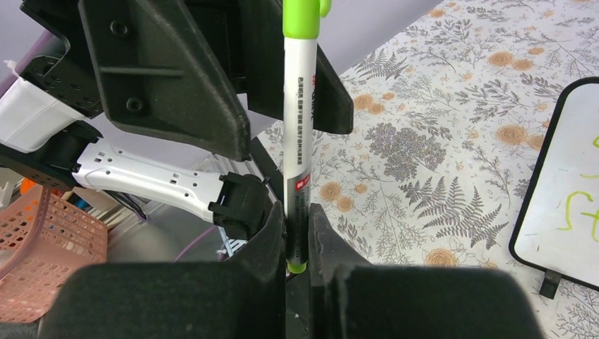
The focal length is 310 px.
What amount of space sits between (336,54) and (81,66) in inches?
24.18

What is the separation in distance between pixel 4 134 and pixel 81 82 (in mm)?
208

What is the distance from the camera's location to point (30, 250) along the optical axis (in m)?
0.536

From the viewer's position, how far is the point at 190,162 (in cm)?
74.5

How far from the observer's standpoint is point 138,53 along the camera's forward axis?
12.1 centimetres

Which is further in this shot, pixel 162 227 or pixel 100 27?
pixel 162 227

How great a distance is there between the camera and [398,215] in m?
0.477

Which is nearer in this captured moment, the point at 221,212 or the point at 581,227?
the point at 581,227

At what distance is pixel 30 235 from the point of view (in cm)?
53.3

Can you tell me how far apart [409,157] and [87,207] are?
33.14 inches

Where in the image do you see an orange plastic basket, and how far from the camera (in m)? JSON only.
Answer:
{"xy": [42, 247], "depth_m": 0.555}

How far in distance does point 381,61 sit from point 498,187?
0.392 m

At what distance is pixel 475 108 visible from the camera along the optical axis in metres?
0.528

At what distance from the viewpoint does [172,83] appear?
0.359ft

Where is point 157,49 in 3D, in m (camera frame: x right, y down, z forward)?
(-0.052, -0.045, 0.109)

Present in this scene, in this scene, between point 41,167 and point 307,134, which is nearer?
point 307,134

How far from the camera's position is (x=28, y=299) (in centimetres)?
60.9

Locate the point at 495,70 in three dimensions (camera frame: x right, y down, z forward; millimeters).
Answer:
(355, -189, 556)
